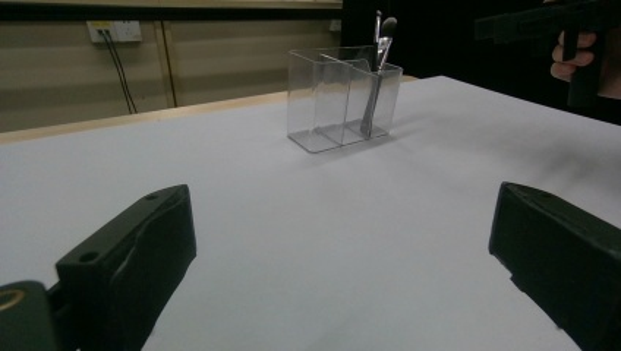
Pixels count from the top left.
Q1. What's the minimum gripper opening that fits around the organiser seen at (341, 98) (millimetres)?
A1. 130

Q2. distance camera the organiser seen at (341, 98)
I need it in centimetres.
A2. 33.8

